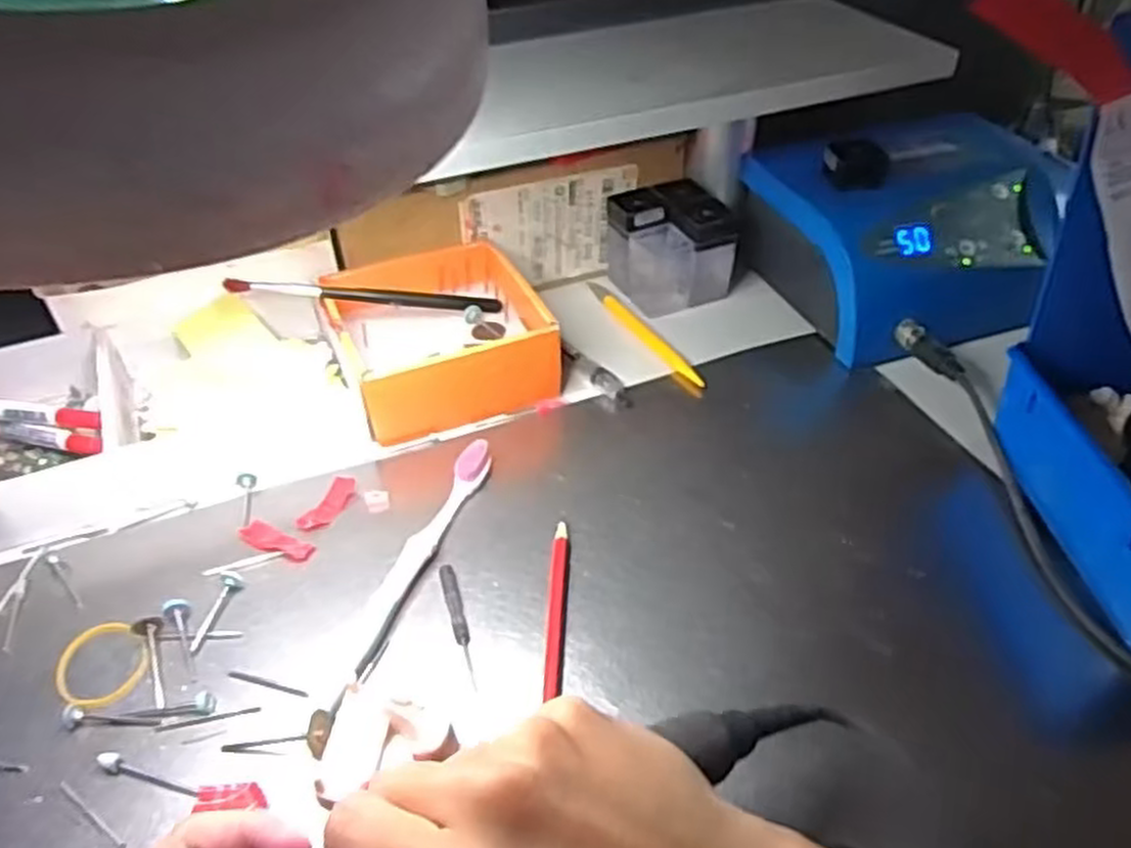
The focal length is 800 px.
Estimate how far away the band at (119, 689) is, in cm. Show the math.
Edges: (54, 667), (148, 667)
Physical span parallel to the image plane: about 4.3 cm
Span in the image = 148 - 54 = 94 px
Distance = focal length * physical span / span in the image = 800 * 4.3 / 94 = 36.6 cm
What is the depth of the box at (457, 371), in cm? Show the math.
Edges: (344, 376), (557, 319)
Physical span parallel to the image plane: about 13.9 cm
Span in the image = sqrt((557 - 344)^2 + (376 - 319)^2) = 220 px
Distance = focal length * physical span / span in the image = 800 * 13.9 / 220 = 50.5 cm
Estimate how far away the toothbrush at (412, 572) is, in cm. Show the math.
Edges: (489, 442), (345, 680)
Physical span parallel to the image plane: about 13.7 cm
Span in the image = sqrt((489 - 345)^2 + (680 - 442)^2) = 278 px
Distance = focal length * physical span / span in the image = 800 * 13.7 / 278 = 39.4 cm
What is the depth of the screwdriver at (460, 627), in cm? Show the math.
Edges: (444, 563), (477, 691)
Physical span parallel to the image plane: about 6.2 cm
Span in the image = sqrt((477 - 444)^2 + (691 - 563)^2) = 132 px
Distance = focal length * physical span / span in the image = 800 * 6.2 / 132 = 37.6 cm
